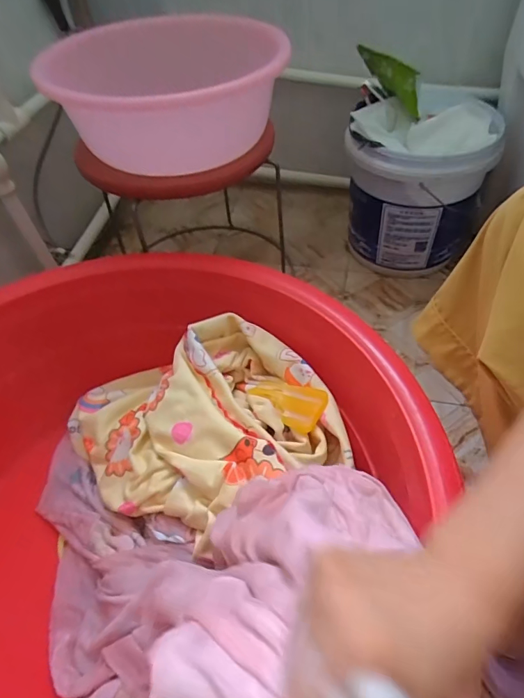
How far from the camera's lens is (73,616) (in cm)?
51.1

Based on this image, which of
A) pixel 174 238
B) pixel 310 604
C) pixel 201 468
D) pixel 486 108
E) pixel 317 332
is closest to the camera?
pixel 310 604

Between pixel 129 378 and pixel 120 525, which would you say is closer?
pixel 120 525

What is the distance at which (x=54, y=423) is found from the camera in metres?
0.670

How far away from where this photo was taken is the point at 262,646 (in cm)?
23.4

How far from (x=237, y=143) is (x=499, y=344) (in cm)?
42.0

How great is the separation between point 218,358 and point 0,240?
487mm

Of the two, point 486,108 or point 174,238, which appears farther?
point 174,238

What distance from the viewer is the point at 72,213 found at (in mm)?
867

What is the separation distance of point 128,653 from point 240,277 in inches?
17.30

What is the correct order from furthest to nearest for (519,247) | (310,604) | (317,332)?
(317,332) > (519,247) > (310,604)

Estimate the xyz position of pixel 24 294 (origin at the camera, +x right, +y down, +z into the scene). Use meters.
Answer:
(-0.322, -0.074, 0.599)

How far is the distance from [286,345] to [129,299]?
0.234m

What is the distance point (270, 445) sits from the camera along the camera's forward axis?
491 millimetres

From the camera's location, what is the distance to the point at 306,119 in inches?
39.27

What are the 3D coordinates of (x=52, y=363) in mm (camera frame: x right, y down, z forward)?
(-308, 21, 651)

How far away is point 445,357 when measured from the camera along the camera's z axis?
0.466 metres

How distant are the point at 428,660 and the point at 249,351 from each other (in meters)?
0.441

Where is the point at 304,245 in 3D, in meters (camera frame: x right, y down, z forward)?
(0.095, -0.232, 0.979)

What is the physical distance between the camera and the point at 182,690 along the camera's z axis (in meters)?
0.223

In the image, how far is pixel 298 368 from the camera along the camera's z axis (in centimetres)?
57.0

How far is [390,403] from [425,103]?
28.34 inches

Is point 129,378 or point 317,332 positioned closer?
point 317,332
